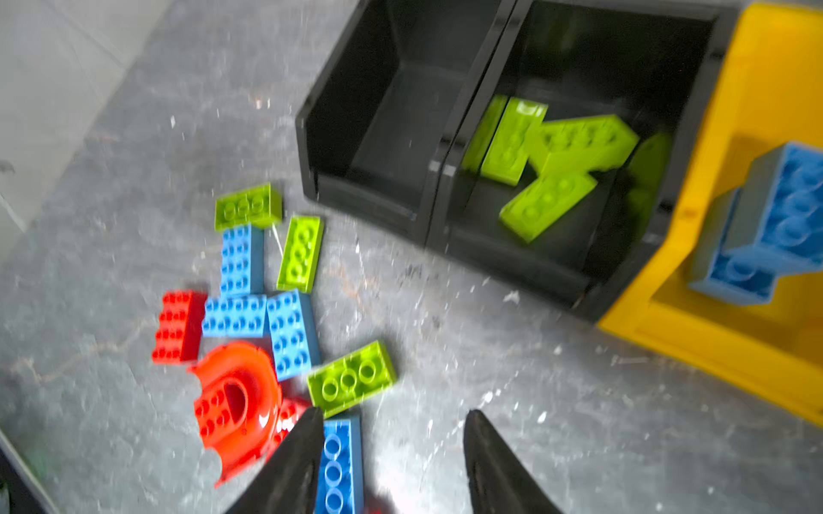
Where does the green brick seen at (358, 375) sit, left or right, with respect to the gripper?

I'm going with left.

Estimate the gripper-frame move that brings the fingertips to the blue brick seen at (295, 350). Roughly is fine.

Using the gripper's own axes, the move from the fingertips to the blue brick seen at (295, 350) is 8 cm left, 8 cm down and 12 cm forward.

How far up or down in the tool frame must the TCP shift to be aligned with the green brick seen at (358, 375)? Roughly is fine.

The TCP, moving up or down in the gripper's own frame to center on the green brick seen at (358, 375), needs to go 9 cm down.

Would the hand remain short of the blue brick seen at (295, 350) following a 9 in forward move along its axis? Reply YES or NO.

NO

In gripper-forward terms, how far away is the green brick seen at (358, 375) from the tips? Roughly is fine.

10 cm.

